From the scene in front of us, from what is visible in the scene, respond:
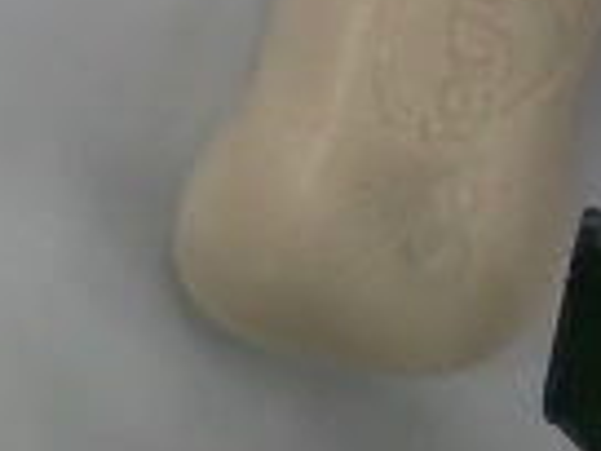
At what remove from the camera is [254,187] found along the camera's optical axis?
127 millimetres

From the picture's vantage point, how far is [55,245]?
0.151m

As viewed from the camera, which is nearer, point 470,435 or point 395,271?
point 395,271

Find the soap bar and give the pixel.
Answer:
(435, 59)

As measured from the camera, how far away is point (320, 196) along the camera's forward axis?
0.124 meters

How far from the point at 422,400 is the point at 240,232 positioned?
0.188 ft

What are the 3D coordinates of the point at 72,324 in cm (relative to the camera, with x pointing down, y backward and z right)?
(1.7, -15.6, -3.7)

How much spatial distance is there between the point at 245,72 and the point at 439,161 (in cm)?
3.9

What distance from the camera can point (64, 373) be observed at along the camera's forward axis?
158 millimetres

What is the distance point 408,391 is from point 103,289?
5.4 centimetres

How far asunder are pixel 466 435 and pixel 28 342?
7.6 centimetres

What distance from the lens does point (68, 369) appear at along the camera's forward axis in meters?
0.158

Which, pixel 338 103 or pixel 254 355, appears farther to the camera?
pixel 254 355

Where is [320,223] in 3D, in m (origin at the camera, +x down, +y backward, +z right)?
(0.000, -0.125, 0.002)

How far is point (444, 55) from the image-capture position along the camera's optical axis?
0.390 ft

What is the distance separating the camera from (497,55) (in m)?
0.120

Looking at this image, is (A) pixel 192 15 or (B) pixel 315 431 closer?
(A) pixel 192 15

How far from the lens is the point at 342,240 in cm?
12.5
